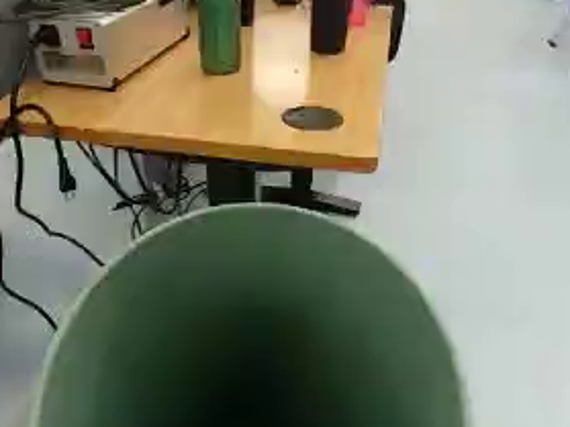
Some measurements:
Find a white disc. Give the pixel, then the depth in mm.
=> I don't see any white disc in this image.
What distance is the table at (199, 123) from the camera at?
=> 727mm
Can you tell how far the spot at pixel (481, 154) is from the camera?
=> 2289mm
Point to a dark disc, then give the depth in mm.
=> (309, 115), 764mm
